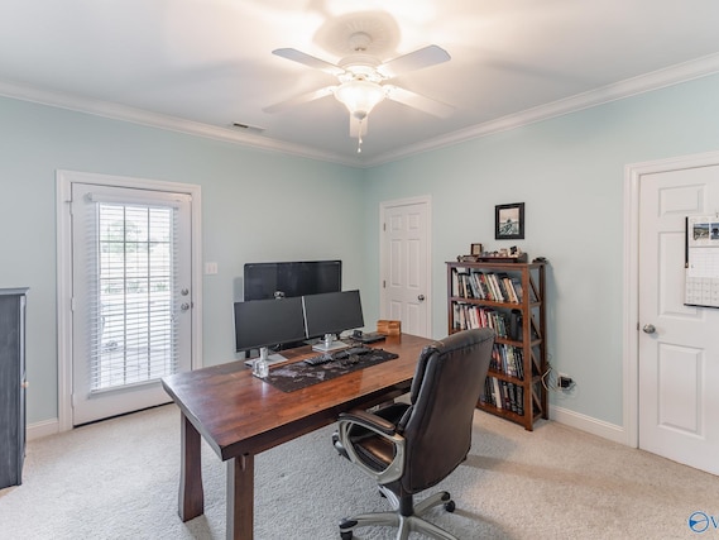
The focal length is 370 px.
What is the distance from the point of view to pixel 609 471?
2.31 metres

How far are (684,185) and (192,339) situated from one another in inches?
155

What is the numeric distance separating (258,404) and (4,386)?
171cm

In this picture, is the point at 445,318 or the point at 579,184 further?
the point at 445,318

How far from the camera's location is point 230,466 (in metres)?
1.41

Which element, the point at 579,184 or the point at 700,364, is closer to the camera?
the point at 700,364

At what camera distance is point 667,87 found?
2.37 metres

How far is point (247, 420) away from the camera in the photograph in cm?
149

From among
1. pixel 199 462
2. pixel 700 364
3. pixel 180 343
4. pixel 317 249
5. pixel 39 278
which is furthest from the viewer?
pixel 317 249

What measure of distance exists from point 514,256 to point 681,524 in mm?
1830

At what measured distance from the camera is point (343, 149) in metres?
4.14

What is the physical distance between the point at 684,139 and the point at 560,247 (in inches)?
39.1

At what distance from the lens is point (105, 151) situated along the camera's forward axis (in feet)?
9.68

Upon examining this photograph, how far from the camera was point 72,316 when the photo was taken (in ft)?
9.31

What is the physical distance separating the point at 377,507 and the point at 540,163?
2.77 metres

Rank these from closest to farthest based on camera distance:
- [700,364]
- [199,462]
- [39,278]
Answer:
[199,462]
[700,364]
[39,278]

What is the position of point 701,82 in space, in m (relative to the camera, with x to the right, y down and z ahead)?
(2.11, -1.15, 2.25)

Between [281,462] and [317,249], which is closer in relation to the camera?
[281,462]

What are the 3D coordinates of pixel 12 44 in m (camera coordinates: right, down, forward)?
(-1.93, -1.25, 2.06)

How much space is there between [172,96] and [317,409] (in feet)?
8.29

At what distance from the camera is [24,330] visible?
251 centimetres

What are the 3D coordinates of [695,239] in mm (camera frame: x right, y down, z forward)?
(2089, -188, 2271)

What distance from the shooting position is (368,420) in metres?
1.55
